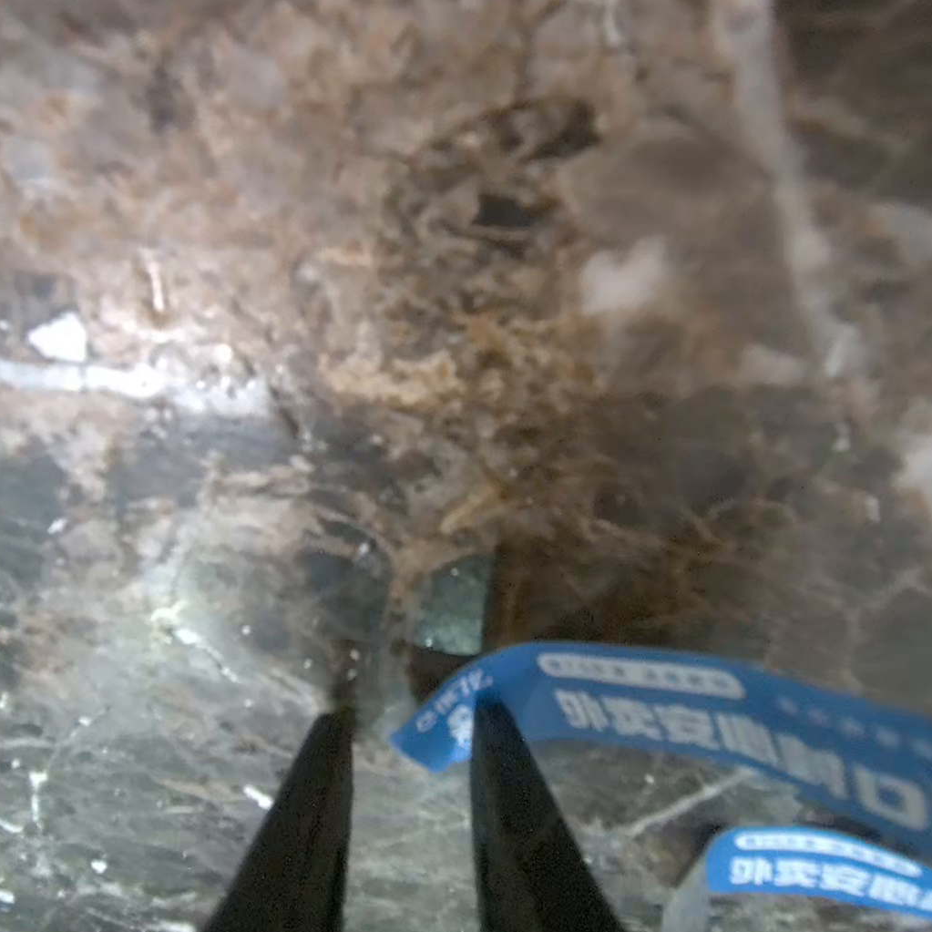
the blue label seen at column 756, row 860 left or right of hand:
Right.
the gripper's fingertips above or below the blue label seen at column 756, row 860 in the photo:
Above.
